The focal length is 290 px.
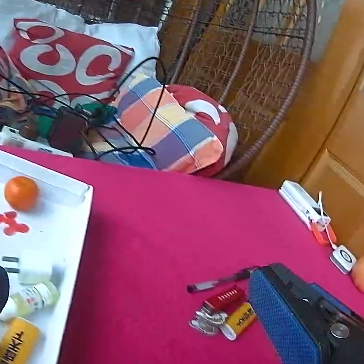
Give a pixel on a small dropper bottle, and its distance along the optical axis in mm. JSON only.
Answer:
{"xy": [33, 299], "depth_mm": 194}

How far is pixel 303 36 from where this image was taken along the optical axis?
2.117 ft

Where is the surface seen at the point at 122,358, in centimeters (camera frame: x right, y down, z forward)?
(-4.5, 15.2, 21.1)

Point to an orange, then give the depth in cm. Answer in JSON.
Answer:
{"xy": [20, 192], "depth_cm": 27.6}

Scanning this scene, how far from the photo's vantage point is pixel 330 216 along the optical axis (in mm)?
685

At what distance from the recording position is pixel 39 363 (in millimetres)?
165

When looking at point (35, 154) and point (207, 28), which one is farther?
point (207, 28)

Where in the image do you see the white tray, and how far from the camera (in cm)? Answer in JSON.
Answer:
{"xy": [61, 307], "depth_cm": 19.6}

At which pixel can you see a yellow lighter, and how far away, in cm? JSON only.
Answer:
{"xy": [240, 319], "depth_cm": 29.7}

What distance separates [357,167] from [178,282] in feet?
1.898

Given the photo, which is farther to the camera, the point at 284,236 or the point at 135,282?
the point at 284,236

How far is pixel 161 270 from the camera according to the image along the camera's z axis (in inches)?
12.84

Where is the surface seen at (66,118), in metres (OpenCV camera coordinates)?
(-0.179, -0.102, 0.424)

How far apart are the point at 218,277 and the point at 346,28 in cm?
74.7

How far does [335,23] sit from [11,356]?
38.01 inches

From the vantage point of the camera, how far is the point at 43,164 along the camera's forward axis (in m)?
0.386

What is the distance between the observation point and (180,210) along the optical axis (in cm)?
45.3

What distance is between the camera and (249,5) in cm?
80.4

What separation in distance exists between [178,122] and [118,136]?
0.147 meters

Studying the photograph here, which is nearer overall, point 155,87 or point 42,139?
point 42,139

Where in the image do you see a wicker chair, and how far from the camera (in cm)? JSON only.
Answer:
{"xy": [248, 23], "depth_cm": 77.9}

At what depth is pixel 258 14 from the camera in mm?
763

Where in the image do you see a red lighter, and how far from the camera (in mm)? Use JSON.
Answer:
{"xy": [220, 301], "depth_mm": 299}
